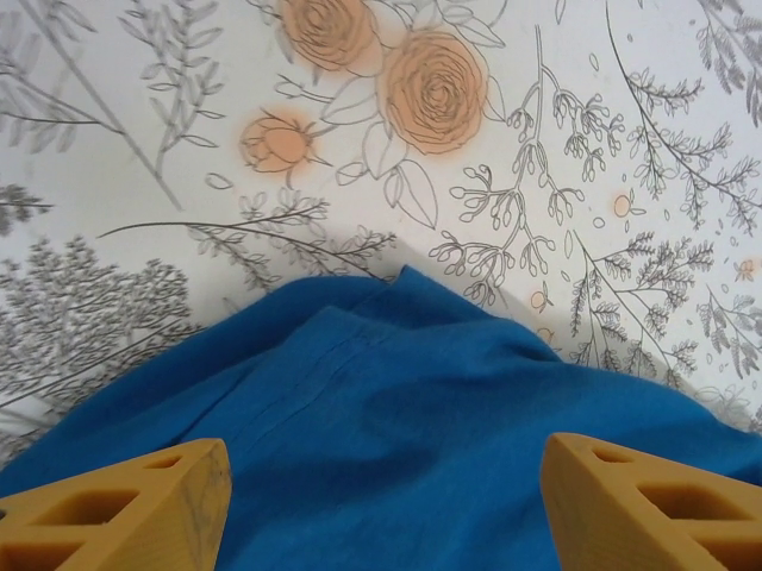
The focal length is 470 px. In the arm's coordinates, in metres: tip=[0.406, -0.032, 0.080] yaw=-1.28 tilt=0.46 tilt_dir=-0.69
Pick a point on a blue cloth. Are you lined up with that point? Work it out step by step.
Blue cloth: at (385, 415)
Going straight down, the gripper lands at: (325, 381)
Error right in the image ≈ 0.018 m
Error up in the image ≈ -0.014 m
Image right, in the arm's axes = (cos(yaw), sin(yaw)) = (cos(-1.28), sin(-1.28)) = (0.287, -0.958)
Image up, in the arm's axes = (-sin(yaw), cos(yaw)) = (0.958, 0.287)
Move = error right · image right + error up · image up = 0.018 · (0.287, -0.958) + (-0.014) · (0.958, 0.287) = (-0.008, -0.021) m
Target = tip + move = (0.406, -0.032) + (-0.008, -0.021) = (0.398, -0.053) m
Distance to move = √((-0.008)² + (-0.021)²) = 0.022 m
Lined up (within 0.02 m)? 0.022 ≥ 0.02, so no
